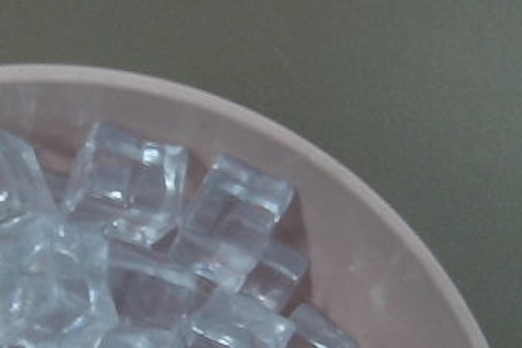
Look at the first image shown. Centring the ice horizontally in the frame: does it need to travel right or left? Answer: Right
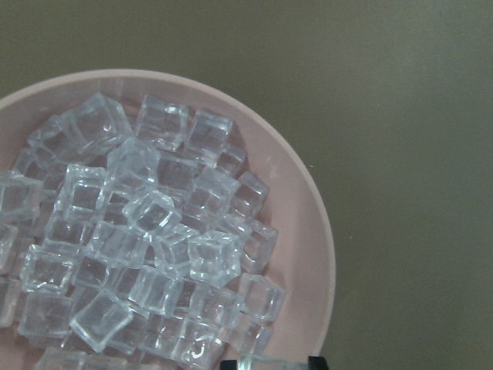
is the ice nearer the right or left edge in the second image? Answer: Left
